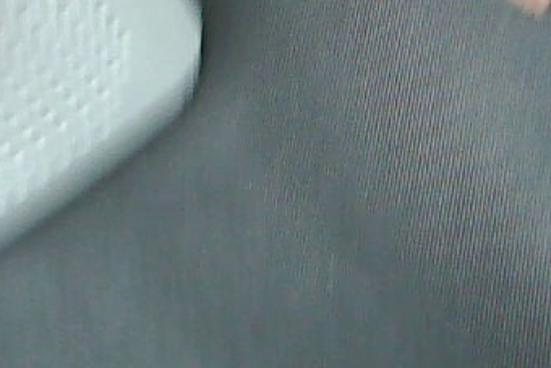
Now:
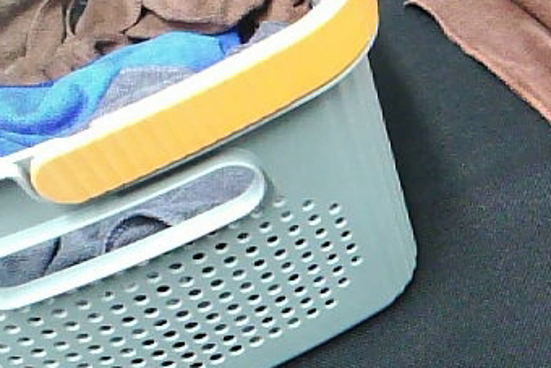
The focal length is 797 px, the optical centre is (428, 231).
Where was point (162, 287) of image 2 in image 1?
out of view
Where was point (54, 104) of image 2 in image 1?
out of view
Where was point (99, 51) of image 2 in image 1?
out of view
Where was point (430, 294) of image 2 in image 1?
[235, 71]
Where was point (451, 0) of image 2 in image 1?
out of view
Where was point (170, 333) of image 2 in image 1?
out of view
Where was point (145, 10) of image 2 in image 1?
out of view
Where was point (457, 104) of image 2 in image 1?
out of view
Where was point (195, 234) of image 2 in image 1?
out of view
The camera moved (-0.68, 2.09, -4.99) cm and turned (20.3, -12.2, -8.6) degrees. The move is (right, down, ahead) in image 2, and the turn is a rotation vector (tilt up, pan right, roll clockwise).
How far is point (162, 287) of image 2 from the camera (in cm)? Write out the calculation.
Same point in image 1: out of view, so can't triangulate
Depth ≈ 35.8 cm
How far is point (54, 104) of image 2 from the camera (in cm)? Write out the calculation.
Same point in image 1: out of view, so can't triangulate
Depth ≈ 47.9 cm
